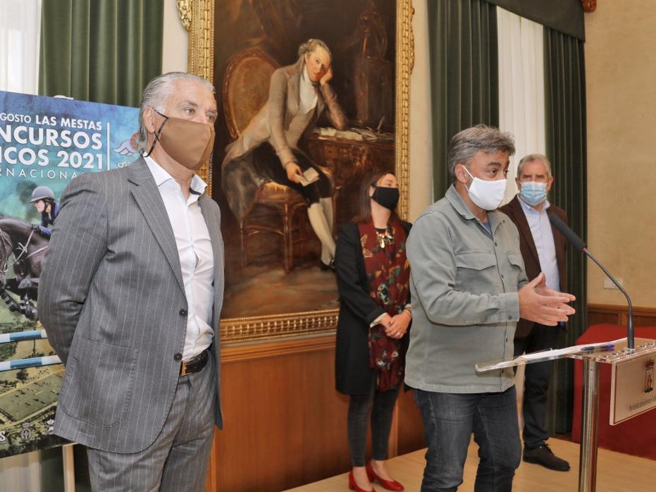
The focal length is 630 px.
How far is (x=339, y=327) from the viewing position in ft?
9.65

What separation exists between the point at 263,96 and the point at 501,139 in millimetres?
1432

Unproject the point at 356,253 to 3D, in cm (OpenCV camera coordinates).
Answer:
(13, 3, 290)

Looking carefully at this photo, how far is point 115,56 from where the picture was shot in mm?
2557

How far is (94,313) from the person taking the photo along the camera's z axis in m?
1.41

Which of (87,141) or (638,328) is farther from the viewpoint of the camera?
(638,328)

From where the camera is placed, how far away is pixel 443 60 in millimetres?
3864

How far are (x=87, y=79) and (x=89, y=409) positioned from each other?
1544mm

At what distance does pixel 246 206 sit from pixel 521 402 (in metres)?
2.41

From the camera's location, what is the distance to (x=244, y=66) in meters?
3.00

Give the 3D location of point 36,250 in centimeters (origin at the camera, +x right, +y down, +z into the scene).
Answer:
(-93, 1, 203)

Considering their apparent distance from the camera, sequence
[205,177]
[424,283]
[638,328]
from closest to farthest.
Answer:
[424,283] → [205,177] → [638,328]

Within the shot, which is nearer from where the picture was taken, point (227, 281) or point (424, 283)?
point (424, 283)

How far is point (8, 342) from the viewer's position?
6.55 ft

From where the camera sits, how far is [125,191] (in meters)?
1.44

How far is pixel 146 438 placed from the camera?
4.53ft

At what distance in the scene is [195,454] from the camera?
1535 mm

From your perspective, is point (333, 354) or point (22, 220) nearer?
point (22, 220)

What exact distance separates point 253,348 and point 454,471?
4.49ft

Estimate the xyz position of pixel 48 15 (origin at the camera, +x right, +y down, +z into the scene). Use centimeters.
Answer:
(-106, -87, 242)

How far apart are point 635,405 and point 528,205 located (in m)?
1.92

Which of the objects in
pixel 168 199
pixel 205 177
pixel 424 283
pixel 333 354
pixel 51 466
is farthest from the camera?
pixel 333 354

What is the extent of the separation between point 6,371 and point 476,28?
336cm
